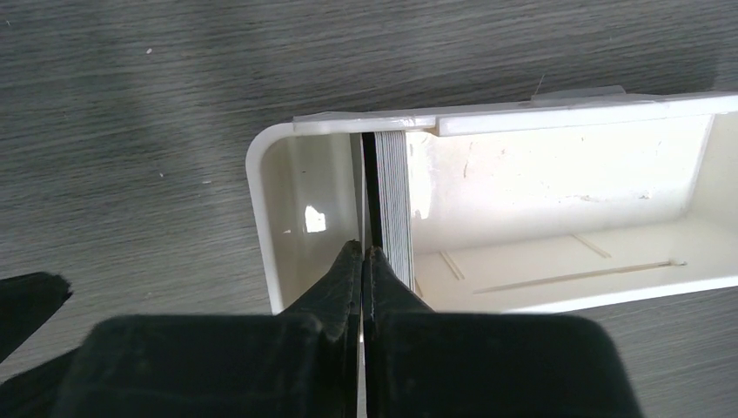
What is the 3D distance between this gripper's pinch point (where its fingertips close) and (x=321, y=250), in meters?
0.068

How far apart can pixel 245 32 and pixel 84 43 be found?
0.069 m

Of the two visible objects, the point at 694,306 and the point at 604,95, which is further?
the point at 694,306

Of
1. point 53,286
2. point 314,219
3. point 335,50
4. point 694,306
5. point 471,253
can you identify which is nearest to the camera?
point 53,286

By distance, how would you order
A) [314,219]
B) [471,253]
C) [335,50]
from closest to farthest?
1. [335,50]
2. [314,219]
3. [471,253]

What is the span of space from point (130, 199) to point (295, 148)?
89 mm

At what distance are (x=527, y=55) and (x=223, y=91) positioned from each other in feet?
0.516

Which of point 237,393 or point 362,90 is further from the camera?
point 362,90

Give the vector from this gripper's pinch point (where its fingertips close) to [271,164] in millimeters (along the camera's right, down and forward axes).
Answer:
(-39, -37, 10)

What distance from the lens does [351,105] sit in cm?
19.2

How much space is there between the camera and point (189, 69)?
174mm

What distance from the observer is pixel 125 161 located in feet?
0.604

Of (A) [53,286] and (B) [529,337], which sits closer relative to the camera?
(B) [529,337]

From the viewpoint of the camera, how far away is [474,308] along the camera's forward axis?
0.594ft

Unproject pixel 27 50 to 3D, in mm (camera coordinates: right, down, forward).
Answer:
(-149, -69, 162)

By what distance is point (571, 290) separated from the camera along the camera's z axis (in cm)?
18.8

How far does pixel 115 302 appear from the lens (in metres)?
0.209

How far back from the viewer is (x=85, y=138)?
17.7 centimetres

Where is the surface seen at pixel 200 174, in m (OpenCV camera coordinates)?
(-0.088, -0.018, 0.192)

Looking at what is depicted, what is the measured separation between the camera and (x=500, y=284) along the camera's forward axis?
0.646 feet

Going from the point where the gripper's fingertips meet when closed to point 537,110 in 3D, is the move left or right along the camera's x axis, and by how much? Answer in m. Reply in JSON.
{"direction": "right", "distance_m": 0.067}

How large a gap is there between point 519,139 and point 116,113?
0.207 metres

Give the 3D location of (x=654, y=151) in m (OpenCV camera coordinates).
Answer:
(0.173, -0.036, 0.228)

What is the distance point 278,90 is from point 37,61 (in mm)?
103

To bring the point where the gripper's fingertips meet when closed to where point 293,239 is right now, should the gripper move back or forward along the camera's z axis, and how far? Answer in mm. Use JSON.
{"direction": "forward", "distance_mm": 51}

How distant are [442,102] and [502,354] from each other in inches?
7.20

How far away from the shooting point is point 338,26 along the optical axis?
0.585 ft
